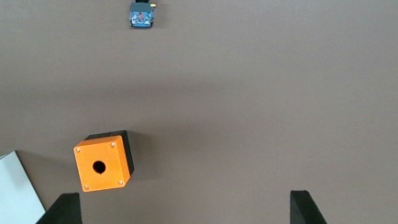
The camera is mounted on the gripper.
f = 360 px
The approach-axis offset between the TCP and the button seen at (141, 6) is 0.42 m.
In the plane at right angles to the fingers, the tool must move to align with the button seen at (141, 6) by 0.09 m to the left and 0.11 m up.
The forward distance from the fingertips along the approach axis to the orange cube seen at (104, 161) is 0.39 m.
I need to move sideways to line up with the orange cube seen at (104, 161), and the move is 0.15 m to the left.
